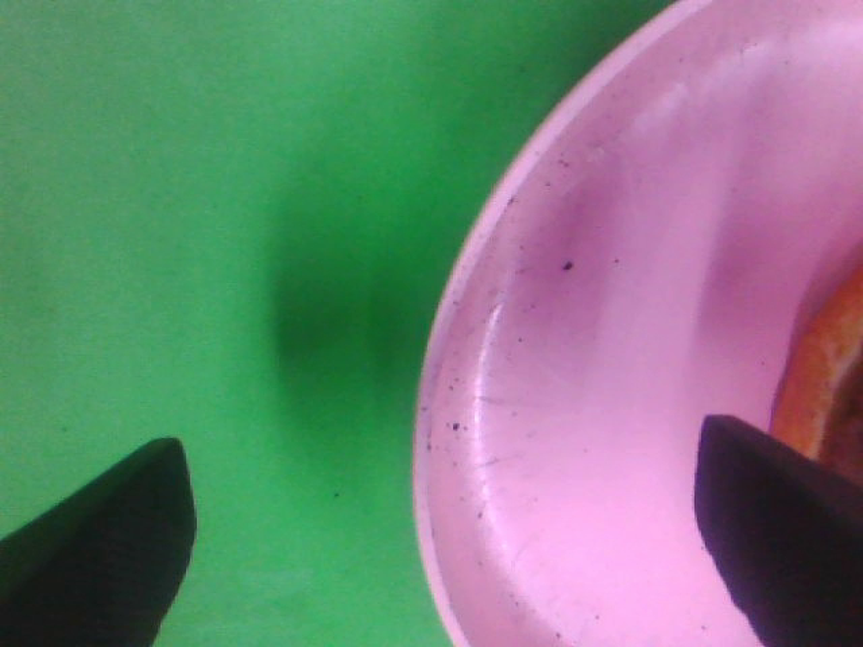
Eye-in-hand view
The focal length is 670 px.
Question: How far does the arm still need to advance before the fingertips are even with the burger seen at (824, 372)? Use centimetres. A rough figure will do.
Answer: 3 cm

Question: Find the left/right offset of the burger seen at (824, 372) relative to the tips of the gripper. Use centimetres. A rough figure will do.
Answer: right by 9 cm

